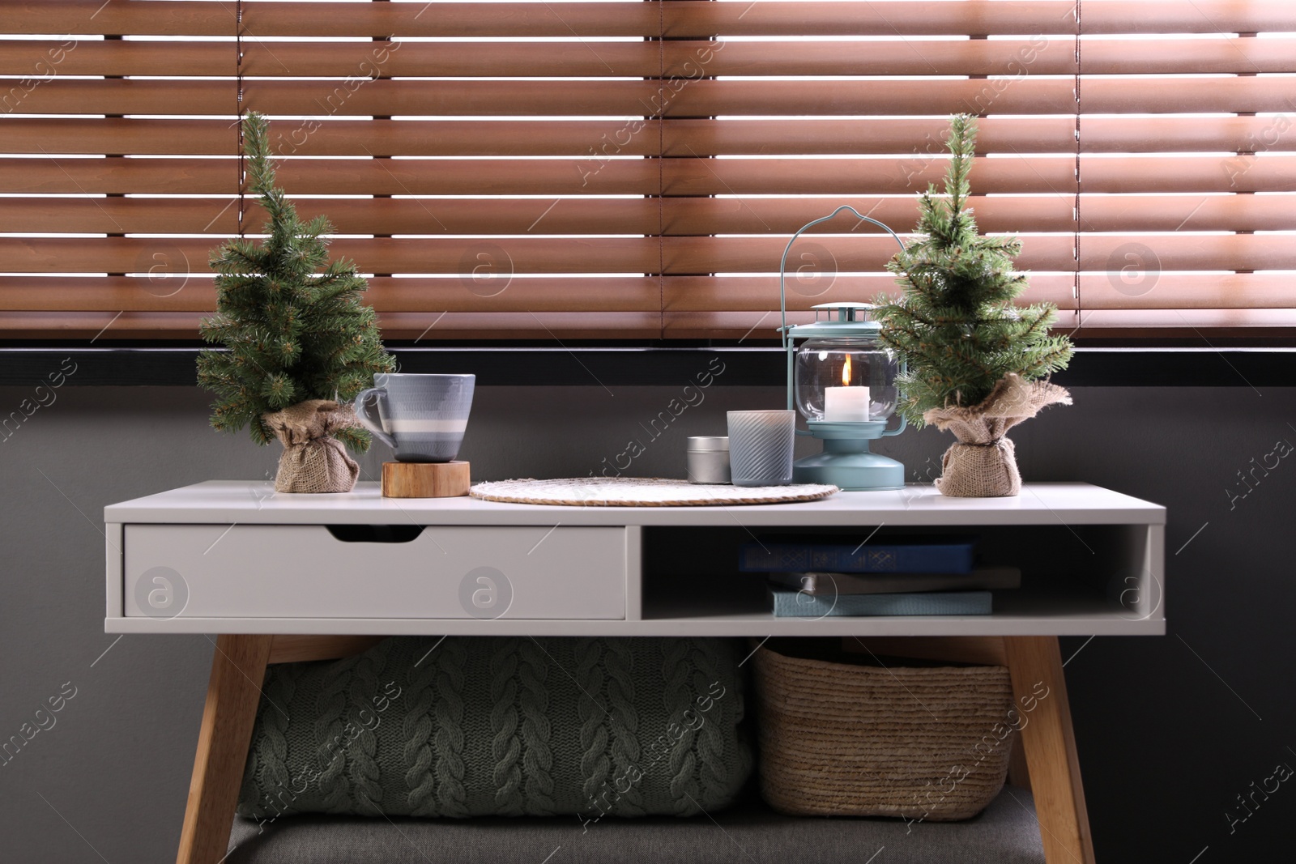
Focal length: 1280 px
Q: What's the camera depth reading for the blue metal lantern at <841, 386>, in cm? Round it. Say it as you would aloud.
A: One hundred thirty-three centimetres.
Q: How far does the camera sit from the green knitted cushion at <503, 729>, in cm? Round it. Say it as you would aloud.
A: One hundred twenty-three centimetres.
Q: How far is the woven wicker basket at <881, 736> from where the picture was taken, in cm? Round it. Say it as you would aloud.
A: One hundred twenty-four centimetres.
